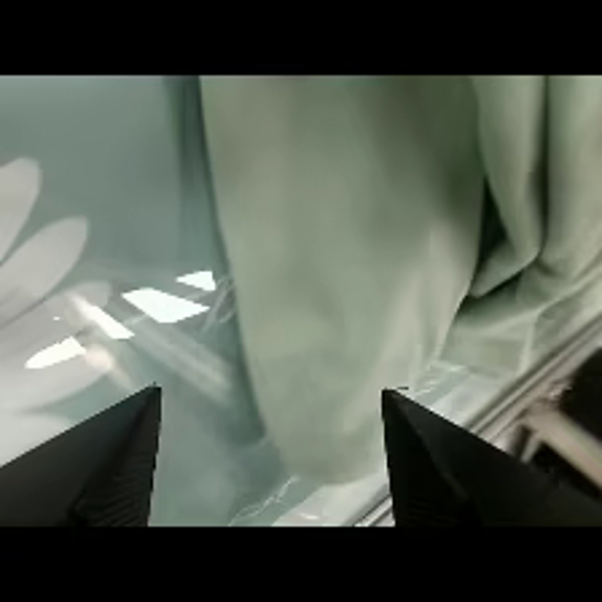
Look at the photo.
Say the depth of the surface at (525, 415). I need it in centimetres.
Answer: 50.5 centimetres
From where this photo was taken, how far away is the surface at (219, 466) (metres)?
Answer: 0.245 metres
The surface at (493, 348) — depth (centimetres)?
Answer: 41.8 centimetres
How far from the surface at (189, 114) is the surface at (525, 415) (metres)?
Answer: 0.419 metres
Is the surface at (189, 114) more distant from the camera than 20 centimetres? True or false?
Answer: false
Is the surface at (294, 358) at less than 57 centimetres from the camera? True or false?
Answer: true
